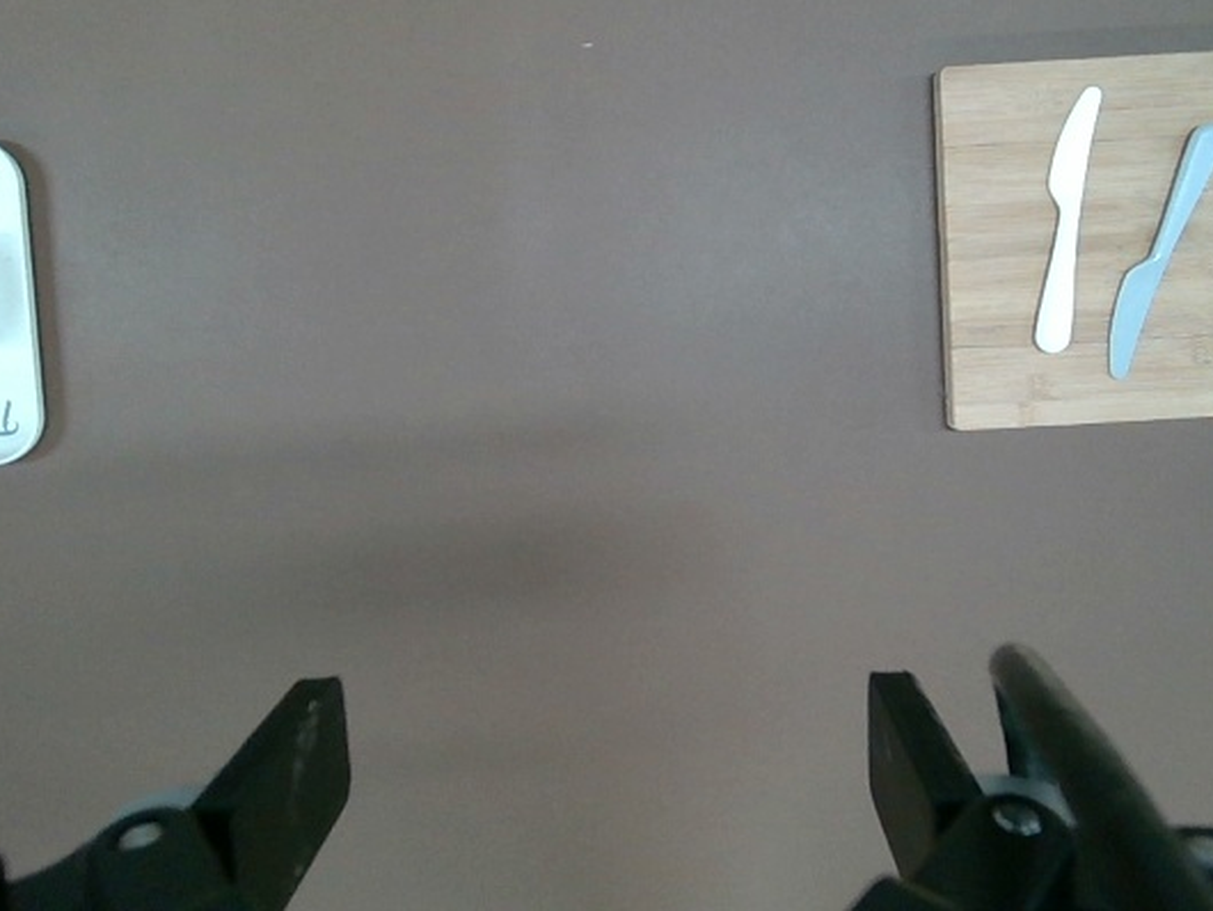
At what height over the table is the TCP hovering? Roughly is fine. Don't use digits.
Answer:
forty-four centimetres
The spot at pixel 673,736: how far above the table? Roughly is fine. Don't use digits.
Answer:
zero centimetres
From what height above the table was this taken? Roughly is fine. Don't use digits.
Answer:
sixty centimetres
